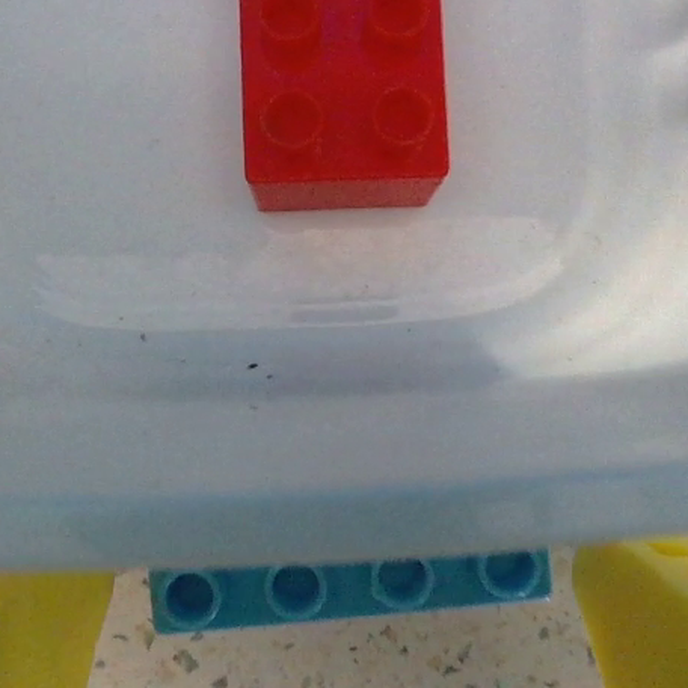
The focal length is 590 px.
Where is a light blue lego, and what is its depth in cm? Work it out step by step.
Location: (349, 589)
Endpoints: (150, 603), (551, 581)
Apparent size = √((551 - 150)² + (603 - 581)²) = 402 px
Actual size ≈ 6.2 cm
Distance from the camera = focal length × actual size / apparent size = 590 × 6.2 / 402 = 9.1 cm
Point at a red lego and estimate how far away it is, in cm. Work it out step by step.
Location: (344, 86)
Endpoints: (243, 88), (444, 81)
Apparent size = √((444 - 243)² + (88 - 81)²) = 201 px
Actual size ≈ 3.1 cm
Distance from the camera = focal length × actual size / apparent size = 590 × 3.1 / 201 = 9.1 cm
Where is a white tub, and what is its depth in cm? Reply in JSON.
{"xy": [151, 343], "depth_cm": 11.3}
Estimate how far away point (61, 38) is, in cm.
11.2
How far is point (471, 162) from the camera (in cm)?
11.2
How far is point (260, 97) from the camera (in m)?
0.092
